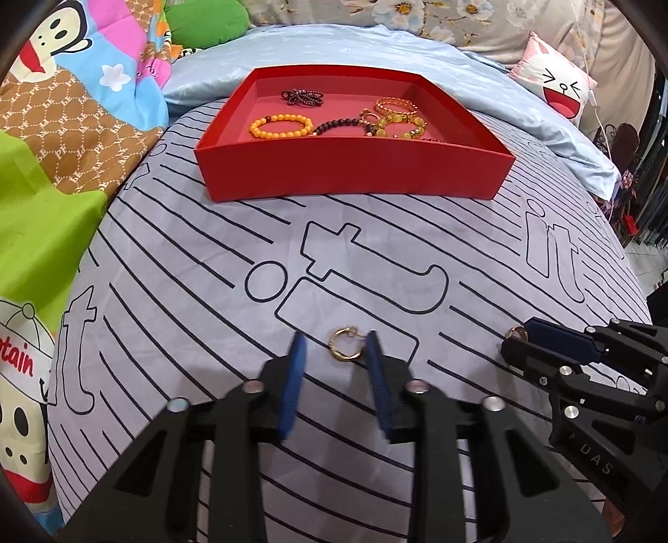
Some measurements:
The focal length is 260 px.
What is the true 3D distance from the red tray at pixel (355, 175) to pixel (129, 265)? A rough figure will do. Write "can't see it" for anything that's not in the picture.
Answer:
About 7 in.
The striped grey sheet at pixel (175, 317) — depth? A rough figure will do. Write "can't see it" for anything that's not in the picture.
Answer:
About 5 in.
